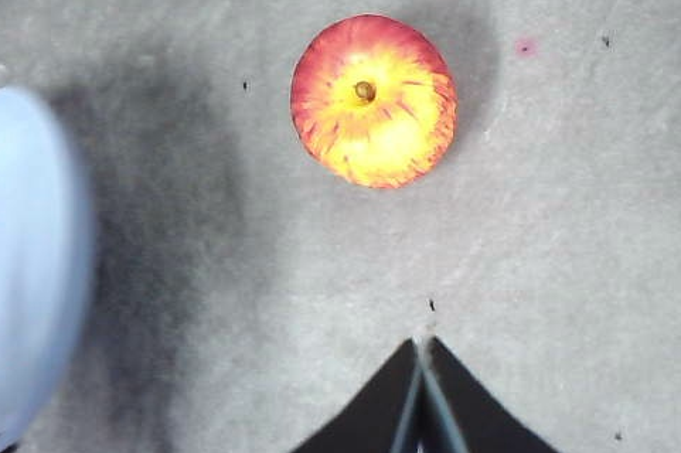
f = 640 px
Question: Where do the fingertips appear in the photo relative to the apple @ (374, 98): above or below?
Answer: below

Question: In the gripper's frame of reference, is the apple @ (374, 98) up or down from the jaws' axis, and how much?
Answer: up 2.8 centimetres

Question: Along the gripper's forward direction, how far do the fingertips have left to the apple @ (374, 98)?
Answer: 15.5 centimetres

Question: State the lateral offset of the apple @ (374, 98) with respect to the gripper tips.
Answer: left 2.1 centimetres

